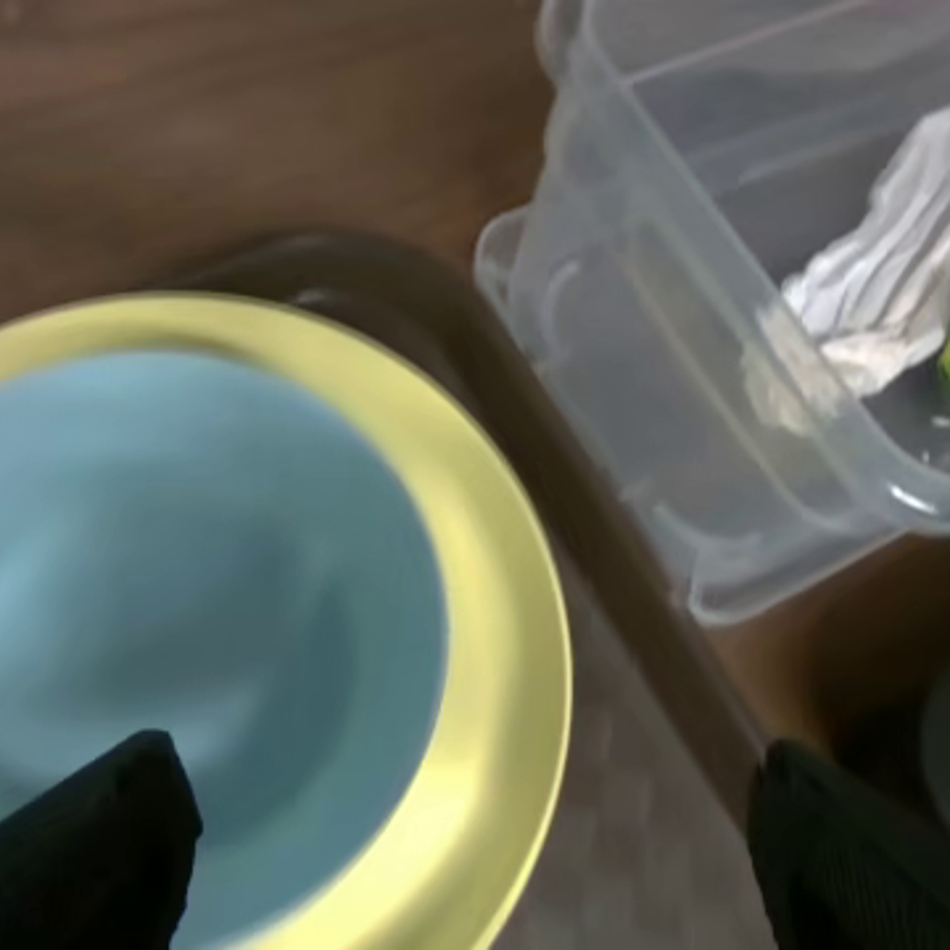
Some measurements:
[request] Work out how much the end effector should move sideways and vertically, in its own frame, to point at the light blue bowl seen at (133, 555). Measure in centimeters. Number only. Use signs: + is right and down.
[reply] [-8, 4]
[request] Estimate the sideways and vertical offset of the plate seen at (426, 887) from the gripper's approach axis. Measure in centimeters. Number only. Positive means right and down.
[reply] [-1, 9]
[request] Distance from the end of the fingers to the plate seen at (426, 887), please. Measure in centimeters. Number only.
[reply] 11
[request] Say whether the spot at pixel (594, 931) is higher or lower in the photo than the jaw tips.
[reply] lower
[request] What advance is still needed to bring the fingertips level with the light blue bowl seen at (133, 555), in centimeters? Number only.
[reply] 11
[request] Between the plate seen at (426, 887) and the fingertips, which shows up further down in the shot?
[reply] the plate seen at (426, 887)
